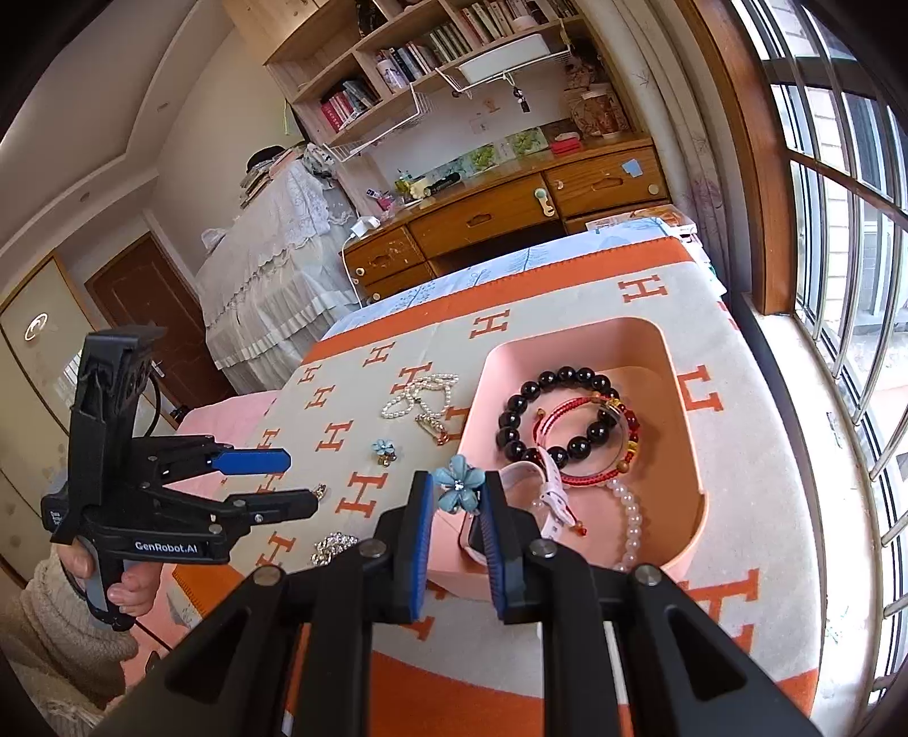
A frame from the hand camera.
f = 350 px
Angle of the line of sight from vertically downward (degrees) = 59
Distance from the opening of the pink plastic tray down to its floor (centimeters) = 4.4
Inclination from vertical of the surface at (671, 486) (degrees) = 81
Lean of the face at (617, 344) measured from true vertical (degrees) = 2
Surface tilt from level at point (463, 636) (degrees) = 0
